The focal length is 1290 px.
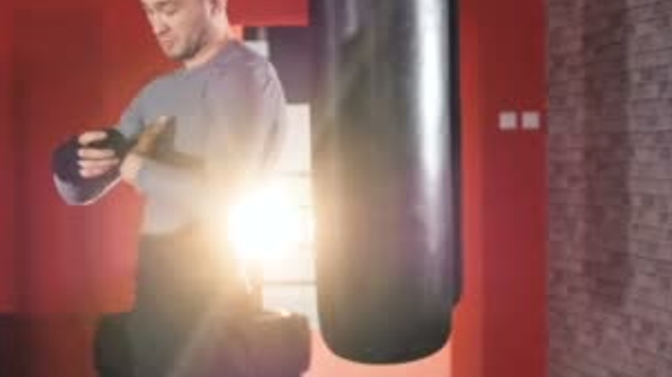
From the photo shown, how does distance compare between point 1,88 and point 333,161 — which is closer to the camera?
point 333,161

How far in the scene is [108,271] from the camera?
6.06 metres

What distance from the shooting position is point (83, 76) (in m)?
5.99

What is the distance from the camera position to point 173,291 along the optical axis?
2342 millimetres

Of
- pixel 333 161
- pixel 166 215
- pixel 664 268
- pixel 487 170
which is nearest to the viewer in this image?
pixel 333 161

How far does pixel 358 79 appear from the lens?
1.91 metres

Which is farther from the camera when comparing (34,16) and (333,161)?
(34,16)

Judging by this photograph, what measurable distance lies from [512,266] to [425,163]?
4.41 m

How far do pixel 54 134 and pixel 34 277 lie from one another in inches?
26.8

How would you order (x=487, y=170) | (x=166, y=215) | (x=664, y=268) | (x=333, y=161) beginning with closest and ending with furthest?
(x=333, y=161) < (x=166, y=215) < (x=664, y=268) < (x=487, y=170)

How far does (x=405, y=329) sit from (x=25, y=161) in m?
4.34

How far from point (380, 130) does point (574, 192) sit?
13.7ft

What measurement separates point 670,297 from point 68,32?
292 centimetres

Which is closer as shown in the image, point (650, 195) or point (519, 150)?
point (650, 195)

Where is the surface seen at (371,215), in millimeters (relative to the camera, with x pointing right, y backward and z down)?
(51, -1891, 39)

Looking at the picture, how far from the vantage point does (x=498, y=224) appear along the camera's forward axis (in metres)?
6.26

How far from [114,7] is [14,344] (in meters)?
1.66

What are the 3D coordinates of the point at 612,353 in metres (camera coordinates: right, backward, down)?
(1.16, -5.55, 0.70)

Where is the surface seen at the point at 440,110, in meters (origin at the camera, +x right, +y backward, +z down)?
(0.16, -1.98, -0.12)

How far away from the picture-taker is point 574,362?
5940 mm

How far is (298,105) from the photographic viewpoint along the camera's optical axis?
9.27m

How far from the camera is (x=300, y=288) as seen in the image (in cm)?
907

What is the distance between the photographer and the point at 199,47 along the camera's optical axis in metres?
2.39
